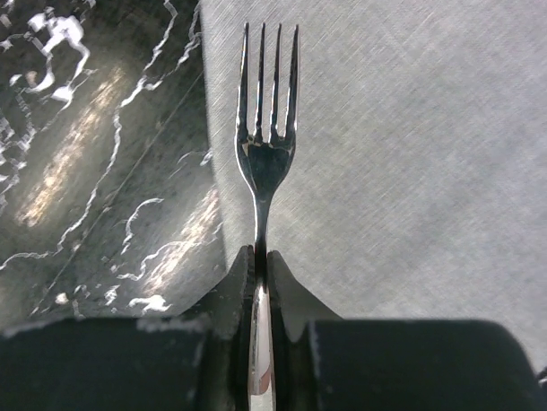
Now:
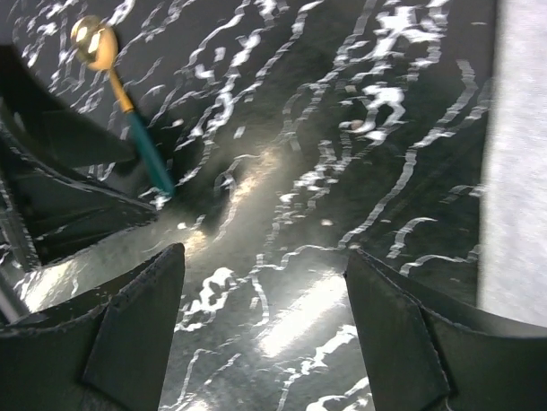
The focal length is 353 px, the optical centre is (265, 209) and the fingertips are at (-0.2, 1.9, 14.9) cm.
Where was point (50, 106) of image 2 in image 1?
out of view
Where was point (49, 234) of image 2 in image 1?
out of view
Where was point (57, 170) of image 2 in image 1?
out of view
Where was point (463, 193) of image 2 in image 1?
[193, 162]
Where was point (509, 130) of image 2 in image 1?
[220, 81]
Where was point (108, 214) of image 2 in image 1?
out of view
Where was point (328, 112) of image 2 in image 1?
out of view
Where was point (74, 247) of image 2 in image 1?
out of view
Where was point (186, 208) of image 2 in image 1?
out of view
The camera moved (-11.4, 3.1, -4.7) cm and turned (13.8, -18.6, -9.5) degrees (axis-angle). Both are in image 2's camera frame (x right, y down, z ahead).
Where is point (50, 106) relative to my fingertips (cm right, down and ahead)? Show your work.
Same point in image 1: out of view, so can't triangulate
Depth by eye ~ 26.2 cm
Right of the camera ~ -16.2 cm
Down from the camera ~ -7.8 cm
From the fingertips = (right, down, depth) - fingertips = (-16.2, -7.8, 26.2) - (-0.2, 1.9, 14.9) = (-16.0, -9.7, 11.3) cm
Is that point where the fingertips would close? no
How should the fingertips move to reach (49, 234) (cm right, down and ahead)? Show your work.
Same point in image 1: out of view, so can't triangulate
Depth by eye ~ 20.3 cm
Right of the camera ~ -12.6 cm
Down from the camera ~ 1.5 cm
From the fingertips = (right, down, depth) - fingertips = (-12.6, 1.5, 20.3) - (-0.2, 1.9, 14.9) = (-12.4, -0.4, 5.4) cm
Is that point where the fingertips would close? no
